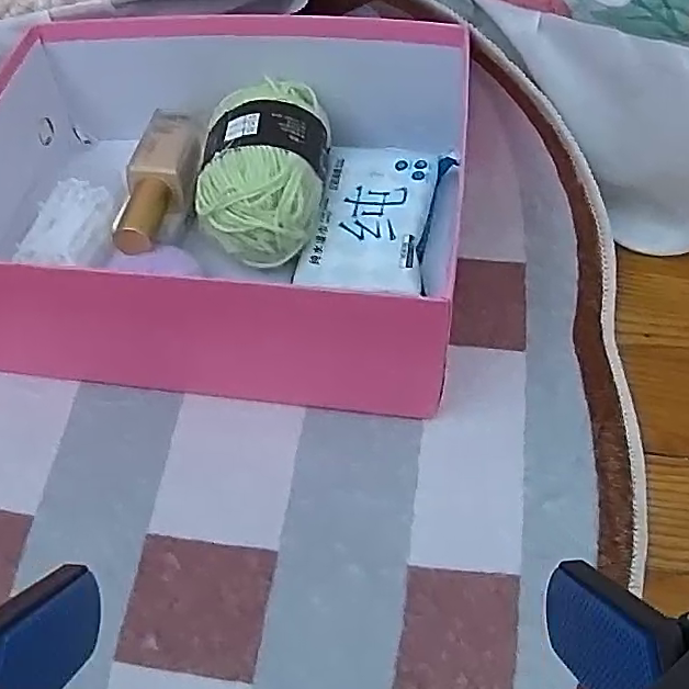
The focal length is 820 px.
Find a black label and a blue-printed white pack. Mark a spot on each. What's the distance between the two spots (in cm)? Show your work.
Black label: at (253, 124), depth ≈ 45.9 cm
Blue-printed white pack: at (375, 213), depth ≈ 48.5 cm
Difference across the image ≈ 8.7 cm
Depth difference = 48.5 - 45.9 = 2.6 cm
Distance = √(difference across the image² + depth difference²) = √(8.7² + 2.6²) = 9.1 cm
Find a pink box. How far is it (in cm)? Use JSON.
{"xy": [70, 104], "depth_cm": 54.2}
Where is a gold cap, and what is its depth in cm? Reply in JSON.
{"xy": [150, 198], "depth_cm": 47.0}
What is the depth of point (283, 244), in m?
0.457
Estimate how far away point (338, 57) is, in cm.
47.5
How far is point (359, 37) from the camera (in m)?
0.460
